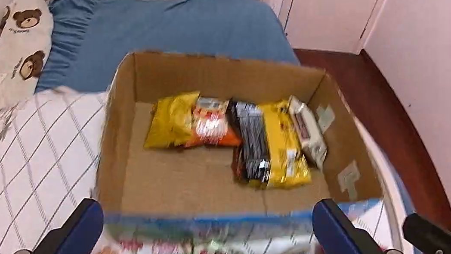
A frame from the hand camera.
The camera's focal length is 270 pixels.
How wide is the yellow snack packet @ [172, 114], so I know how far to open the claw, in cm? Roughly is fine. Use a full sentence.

The breadth of the yellow snack packet @ [172, 114] is about 6cm.

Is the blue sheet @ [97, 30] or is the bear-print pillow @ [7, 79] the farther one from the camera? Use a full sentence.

Comparing how far the blue sheet @ [97, 30] and the bear-print pillow @ [7, 79] are from the camera, the farther is the blue sheet.

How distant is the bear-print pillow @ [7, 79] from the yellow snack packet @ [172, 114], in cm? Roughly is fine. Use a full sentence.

A string stretched from the yellow snack packet @ [172, 114] to the bear-print pillow @ [7, 79] would measure 92cm.

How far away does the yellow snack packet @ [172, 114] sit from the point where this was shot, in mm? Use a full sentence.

Seen from the camera, the yellow snack packet @ [172, 114] lies at a depth of 369mm.

